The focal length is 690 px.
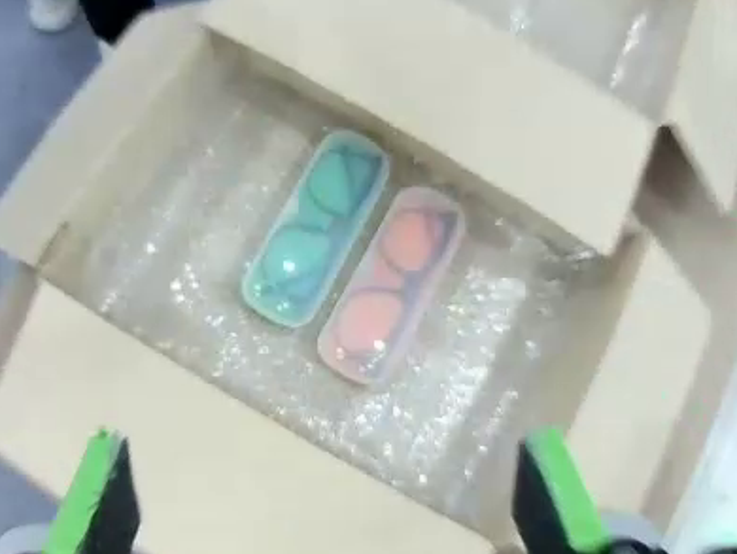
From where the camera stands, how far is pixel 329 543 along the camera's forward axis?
418mm

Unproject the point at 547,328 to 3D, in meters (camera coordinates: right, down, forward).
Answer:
(0.151, 0.043, 0.565)

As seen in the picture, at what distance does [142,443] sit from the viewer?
425 millimetres

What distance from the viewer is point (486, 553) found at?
1.362 ft

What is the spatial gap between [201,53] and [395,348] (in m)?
0.27

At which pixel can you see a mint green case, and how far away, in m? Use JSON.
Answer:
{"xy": [316, 225], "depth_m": 0.532}

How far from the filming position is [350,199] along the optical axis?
54.6 cm

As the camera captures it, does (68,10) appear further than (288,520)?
Yes

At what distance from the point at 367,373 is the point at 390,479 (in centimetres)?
8.5

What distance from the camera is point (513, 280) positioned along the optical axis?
56.8 centimetres

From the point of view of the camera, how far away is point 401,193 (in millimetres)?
565

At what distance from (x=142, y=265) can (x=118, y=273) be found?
0.067ft

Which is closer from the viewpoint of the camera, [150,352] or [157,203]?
[150,352]

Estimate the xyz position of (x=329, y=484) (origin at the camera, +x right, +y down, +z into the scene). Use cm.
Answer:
(-2.3, 13.2, 42.0)

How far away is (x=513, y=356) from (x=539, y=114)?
195mm

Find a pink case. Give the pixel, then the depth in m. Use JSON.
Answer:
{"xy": [392, 282], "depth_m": 0.547}

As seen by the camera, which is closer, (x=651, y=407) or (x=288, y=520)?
(x=288, y=520)

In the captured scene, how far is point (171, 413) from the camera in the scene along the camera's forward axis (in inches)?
16.59

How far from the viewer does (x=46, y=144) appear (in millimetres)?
505
